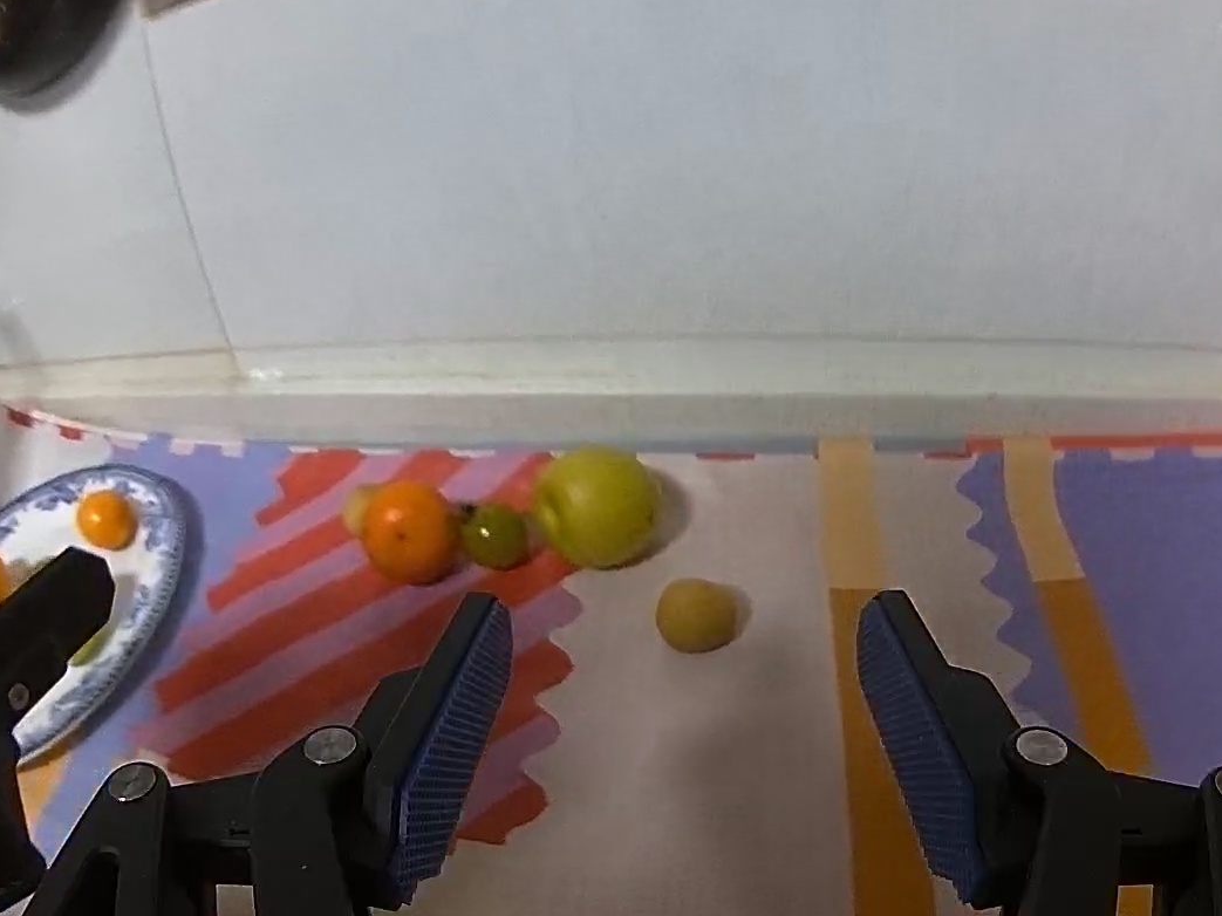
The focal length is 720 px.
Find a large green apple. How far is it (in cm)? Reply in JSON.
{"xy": [592, 500], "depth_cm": 26.5}
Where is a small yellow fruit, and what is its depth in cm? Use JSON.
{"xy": [696, 616], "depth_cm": 24.4}
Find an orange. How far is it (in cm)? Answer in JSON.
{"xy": [410, 532], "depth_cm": 26.6}
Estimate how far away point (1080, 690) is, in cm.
22.1
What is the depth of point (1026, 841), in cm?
6.3
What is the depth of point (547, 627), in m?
0.264
